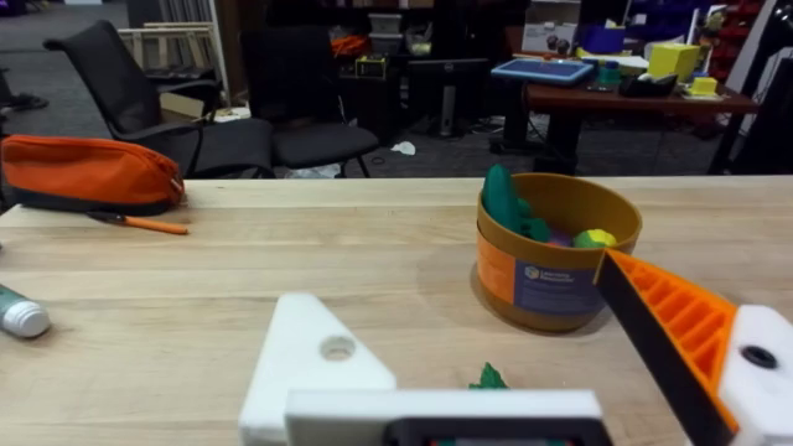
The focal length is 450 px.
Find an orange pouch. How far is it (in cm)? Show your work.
Location: (86, 172)
Edges: (89, 215), (94, 139)
Size in the image = √((94 - 89)² + (215 - 139)²) = 76 px
Physical size ≈ 9.8 cm
Distance = focal length · physical size / size in the image = 450 · 9.8 / 76 = 58.0 cm
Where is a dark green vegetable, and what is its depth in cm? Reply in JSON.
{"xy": [492, 374], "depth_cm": 31.8}
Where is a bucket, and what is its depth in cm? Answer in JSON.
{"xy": [554, 253], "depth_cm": 34.7}
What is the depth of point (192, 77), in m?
3.01
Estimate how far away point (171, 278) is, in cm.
47.4
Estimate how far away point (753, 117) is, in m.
2.46
